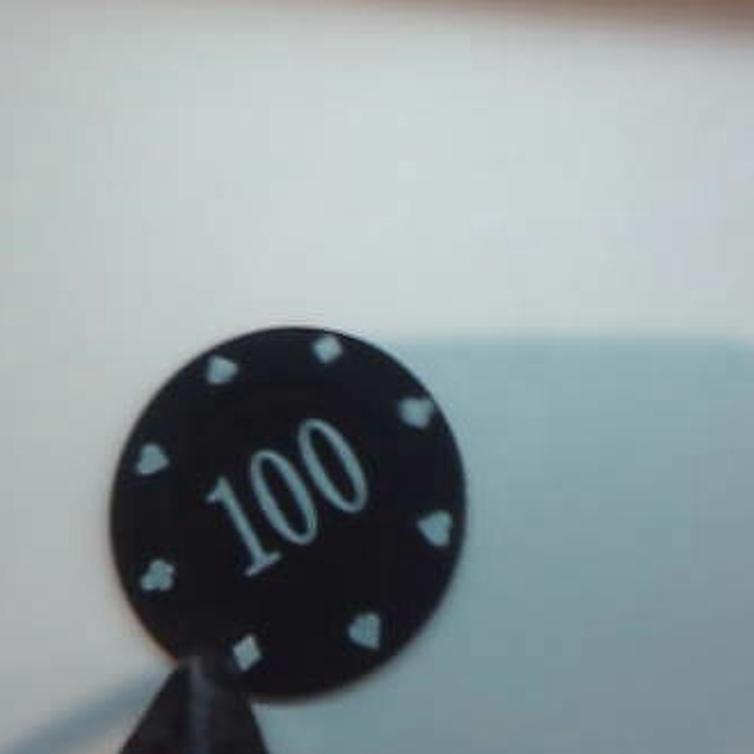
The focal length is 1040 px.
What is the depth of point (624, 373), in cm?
11.1
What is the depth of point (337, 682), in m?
0.10
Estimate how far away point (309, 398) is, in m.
0.12
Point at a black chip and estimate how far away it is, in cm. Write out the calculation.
Position in the image: (291, 499)
Endpoints: (133, 434), (445, 582)
Apparent size = √((445 − 133)² + (582 − 434)²) = 345 px
True size ≈ 3.8 cm
Distance from the camera = focal length × true size / apparent size = 1040 × 3.8 / 345 = 11.5 cm
